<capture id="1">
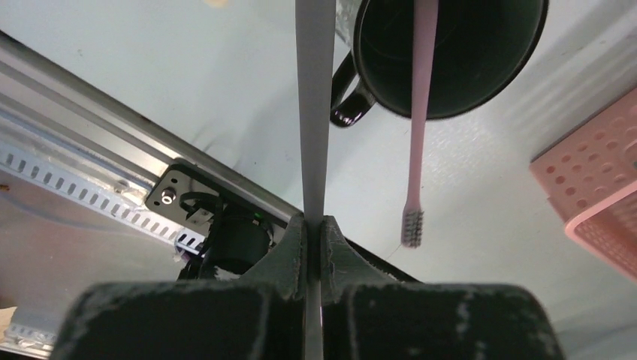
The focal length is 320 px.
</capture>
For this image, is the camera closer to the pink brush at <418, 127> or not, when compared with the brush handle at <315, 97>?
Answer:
nope
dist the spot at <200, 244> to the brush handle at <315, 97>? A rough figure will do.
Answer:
14 inches
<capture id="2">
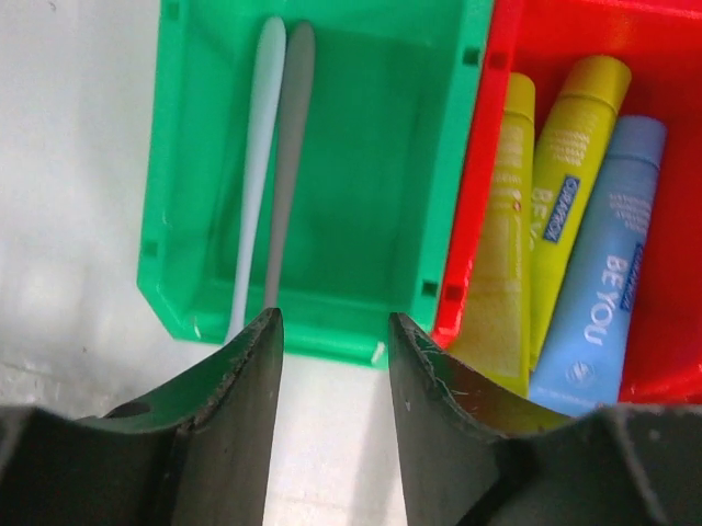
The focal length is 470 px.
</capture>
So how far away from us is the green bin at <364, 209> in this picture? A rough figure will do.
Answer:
10 inches
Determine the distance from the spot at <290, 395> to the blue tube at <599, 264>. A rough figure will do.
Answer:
7 inches
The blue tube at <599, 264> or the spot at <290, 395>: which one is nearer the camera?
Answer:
the blue tube at <599, 264>
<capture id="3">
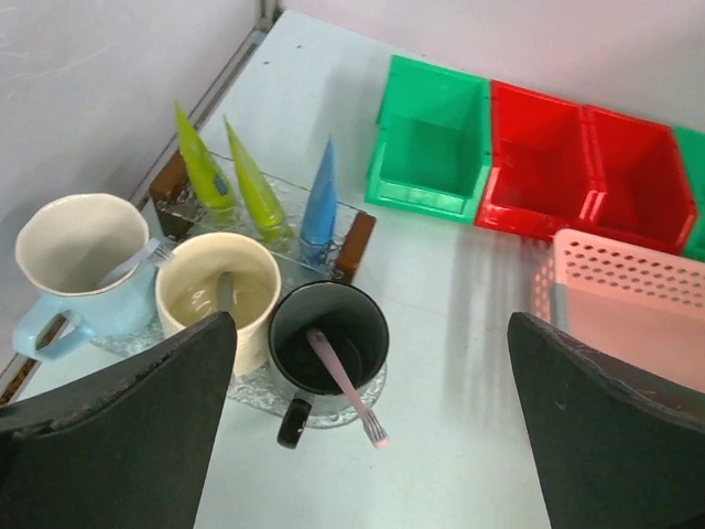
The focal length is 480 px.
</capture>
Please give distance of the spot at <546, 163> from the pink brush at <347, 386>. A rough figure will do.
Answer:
17 inches
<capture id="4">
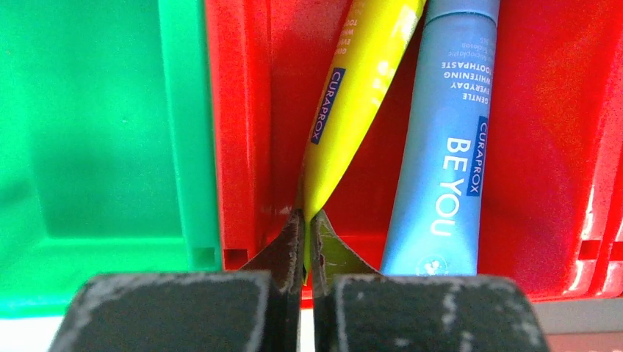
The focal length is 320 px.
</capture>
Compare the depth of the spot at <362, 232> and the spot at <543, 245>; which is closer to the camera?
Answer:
the spot at <543, 245>
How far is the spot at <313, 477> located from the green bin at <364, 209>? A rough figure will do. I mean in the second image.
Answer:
7 inches
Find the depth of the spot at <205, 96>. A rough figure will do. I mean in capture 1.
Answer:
11 inches
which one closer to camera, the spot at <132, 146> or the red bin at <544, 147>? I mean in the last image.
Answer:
the red bin at <544, 147>
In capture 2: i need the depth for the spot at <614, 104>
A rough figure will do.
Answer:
9 inches
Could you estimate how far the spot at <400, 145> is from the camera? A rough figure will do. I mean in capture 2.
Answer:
10 inches
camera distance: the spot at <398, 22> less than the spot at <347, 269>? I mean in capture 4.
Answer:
nope
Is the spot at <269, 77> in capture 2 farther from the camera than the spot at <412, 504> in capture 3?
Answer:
nope
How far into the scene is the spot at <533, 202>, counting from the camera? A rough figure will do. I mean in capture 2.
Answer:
9 inches
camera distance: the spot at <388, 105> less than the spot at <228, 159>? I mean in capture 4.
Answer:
nope
